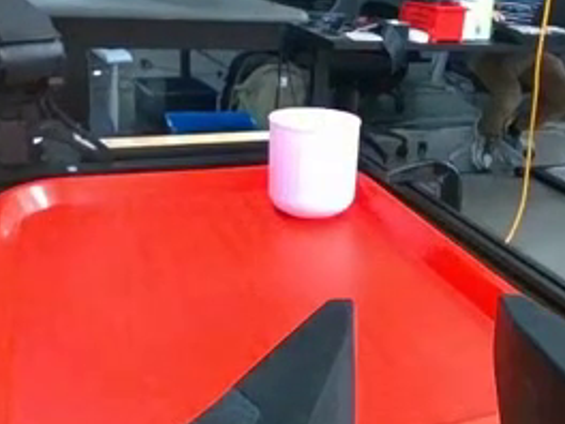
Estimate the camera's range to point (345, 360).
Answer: It's about 0.086 m away.
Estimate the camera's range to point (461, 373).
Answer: It's about 0.420 m away.
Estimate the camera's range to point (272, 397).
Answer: It's about 0.072 m away.
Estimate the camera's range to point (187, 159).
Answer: It's about 0.812 m away.
